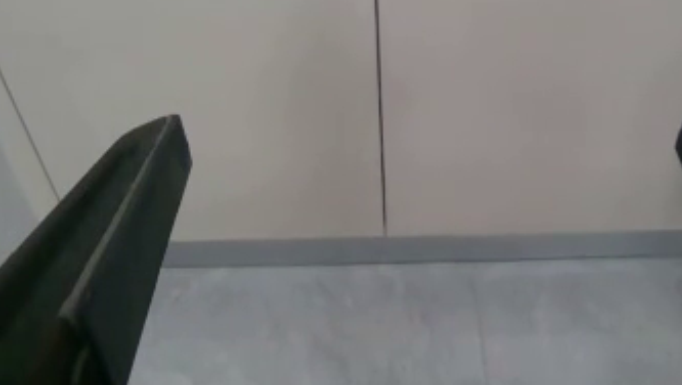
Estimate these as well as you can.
Estimate, in the real 3D scene, the distance from the spot at [648, 220] to the spot at [13, 187]. Answer in mm. Number only.
800
I'd like the distance from the camera to the spot at [13, 187]. Answer in mm. Number only.
817
Give the range difference of the spot at [375, 250] relative to the spot at [95, 25]. Answer in mm. Number only.
311
Could you estimate how far the spot at [613, 166] is from the camera (mm)? Number only.
802
